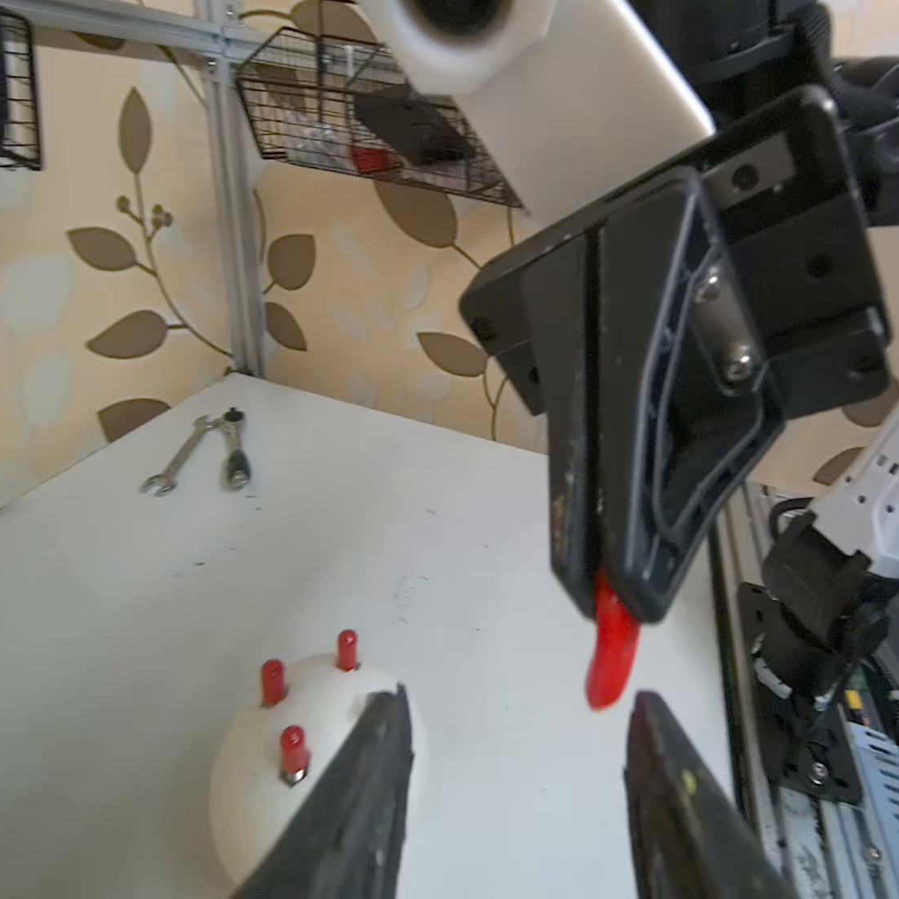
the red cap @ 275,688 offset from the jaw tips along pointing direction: 13.2 cm
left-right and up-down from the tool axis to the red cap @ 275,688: left: 12.9 cm; down: 16.4 cm
